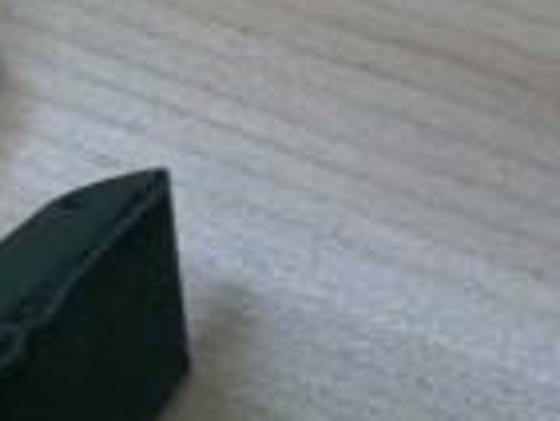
the spot at (323,315) depth value - 10cm.
the spot at (506,339) depth value - 10cm.
the spot at (29,164) depth value - 12cm.
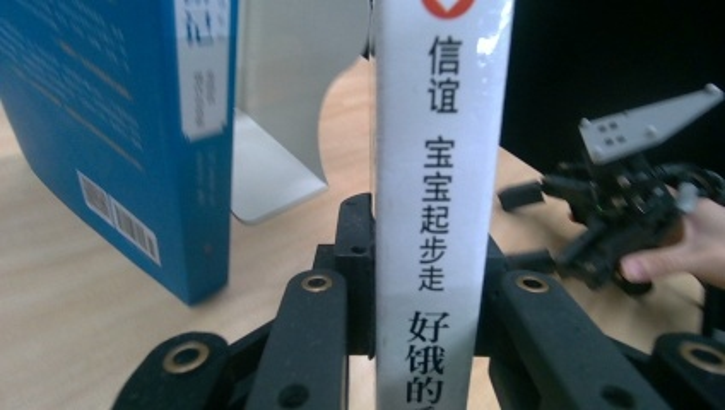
the spot at (606,262) depth value - 27cm.
the spot at (113,298) depth value - 21cm.
the spot at (566,205) depth value - 42cm.
